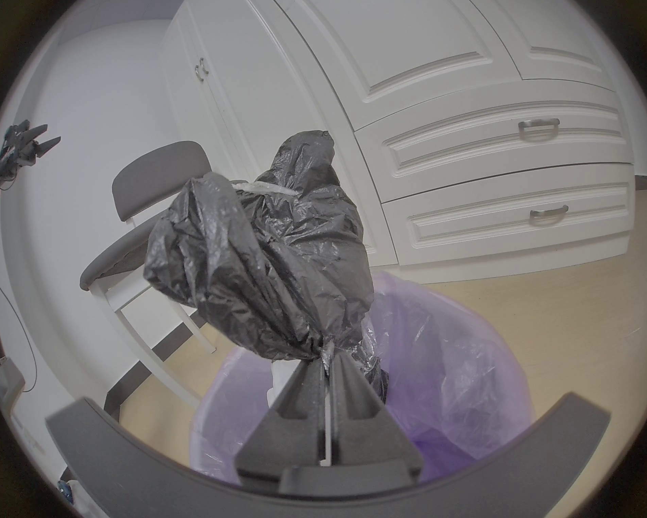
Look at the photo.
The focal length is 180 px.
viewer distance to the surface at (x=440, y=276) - 17.2 in
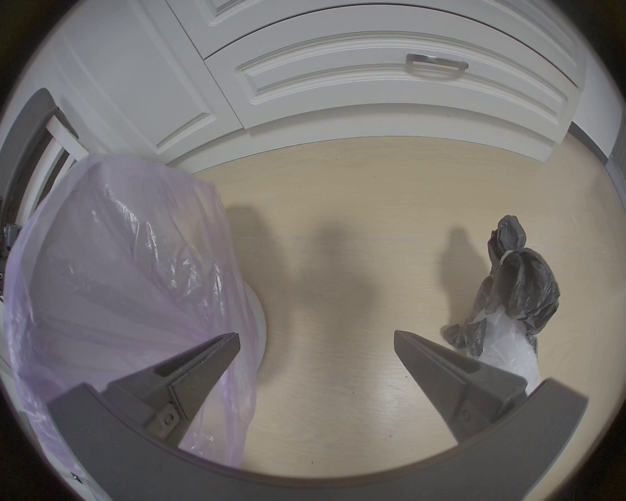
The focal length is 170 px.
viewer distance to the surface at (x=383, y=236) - 9.0 in
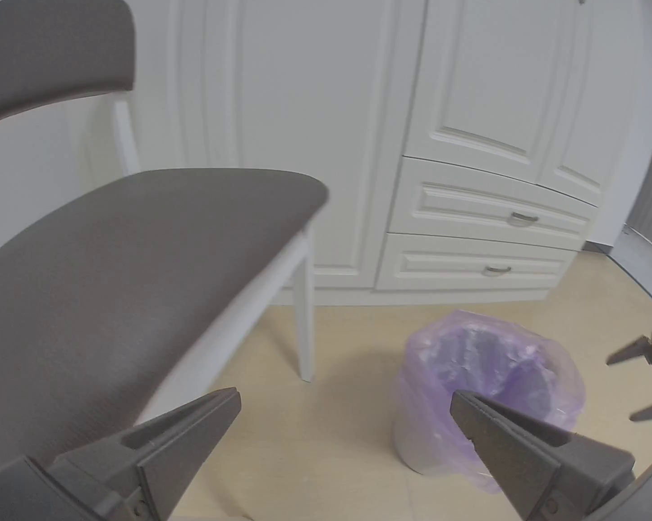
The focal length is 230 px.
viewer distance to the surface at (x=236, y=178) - 10.1 in
